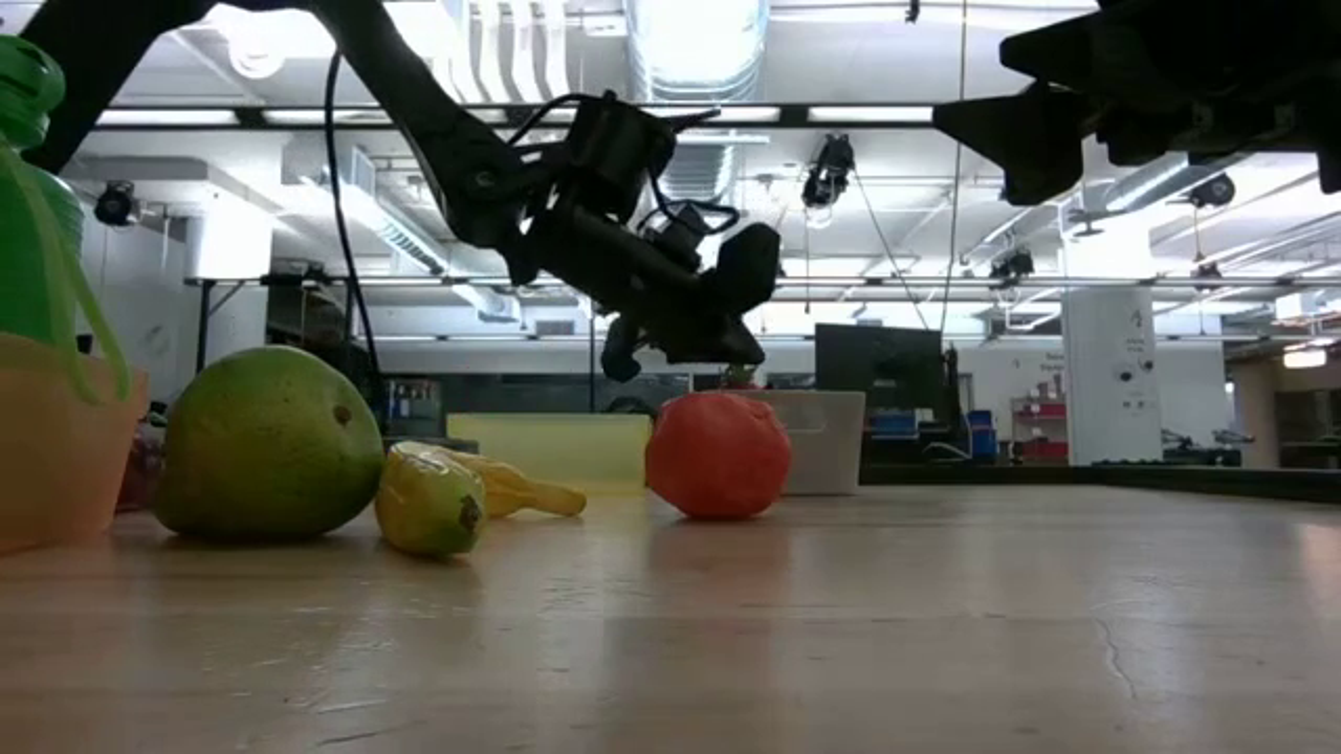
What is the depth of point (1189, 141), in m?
0.33
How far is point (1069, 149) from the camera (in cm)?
39.0
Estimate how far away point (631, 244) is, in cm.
48.1
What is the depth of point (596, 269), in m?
0.47
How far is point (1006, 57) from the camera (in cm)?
29.5
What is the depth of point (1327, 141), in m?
0.34
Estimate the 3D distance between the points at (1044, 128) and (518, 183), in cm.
31.0
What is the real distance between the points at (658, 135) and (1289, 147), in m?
0.36
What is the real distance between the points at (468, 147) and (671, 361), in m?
0.21
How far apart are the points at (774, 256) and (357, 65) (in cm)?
30.3
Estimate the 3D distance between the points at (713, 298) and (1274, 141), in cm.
30.5
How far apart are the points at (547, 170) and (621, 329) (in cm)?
16.1
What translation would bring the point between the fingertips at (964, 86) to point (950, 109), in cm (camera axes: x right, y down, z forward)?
0.6, -0.1, 3.1
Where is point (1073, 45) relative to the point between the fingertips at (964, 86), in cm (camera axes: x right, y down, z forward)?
2.9, -0.1, -4.0
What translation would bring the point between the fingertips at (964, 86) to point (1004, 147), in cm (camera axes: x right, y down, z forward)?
3.7, 1.7, 3.6
